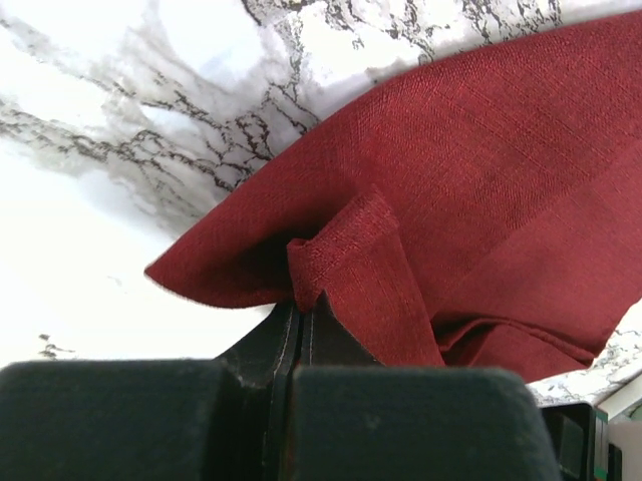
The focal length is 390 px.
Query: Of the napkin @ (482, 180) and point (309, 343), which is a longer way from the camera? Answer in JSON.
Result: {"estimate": "napkin @ (482, 180)"}
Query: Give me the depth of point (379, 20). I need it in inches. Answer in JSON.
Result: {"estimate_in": 4.7}
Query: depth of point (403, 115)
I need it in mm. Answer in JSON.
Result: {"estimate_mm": 135}
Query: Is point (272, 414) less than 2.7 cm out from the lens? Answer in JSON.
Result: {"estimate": false}
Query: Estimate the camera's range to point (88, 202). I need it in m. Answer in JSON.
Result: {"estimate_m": 0.127}
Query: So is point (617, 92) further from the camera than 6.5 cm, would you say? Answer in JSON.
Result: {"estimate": true}
